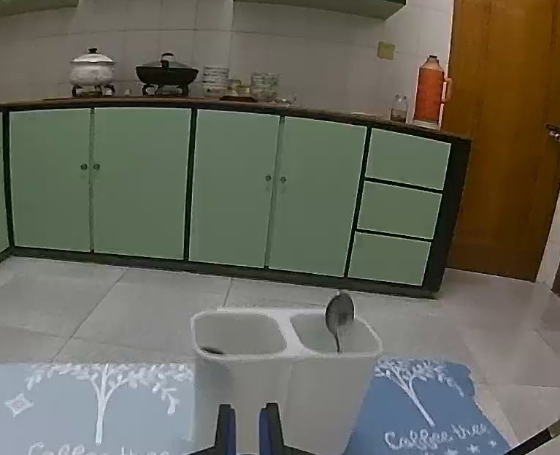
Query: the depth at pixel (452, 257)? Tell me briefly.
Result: Measured from the camera, pixel (452, 257) is 2592 mm away.
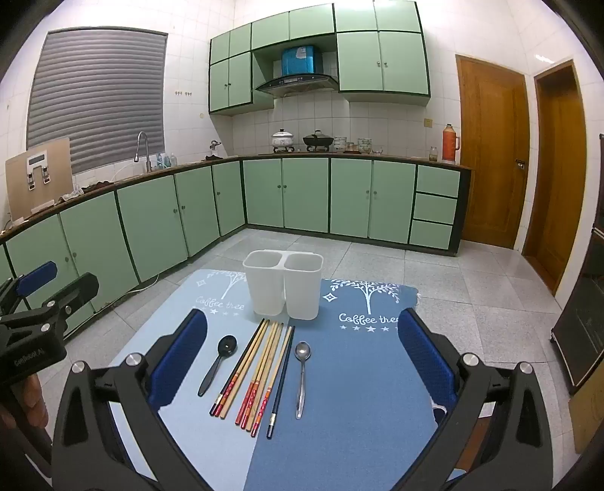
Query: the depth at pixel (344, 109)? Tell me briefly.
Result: Measured from the camera, pixel (344, 109) is 2094 mm away.
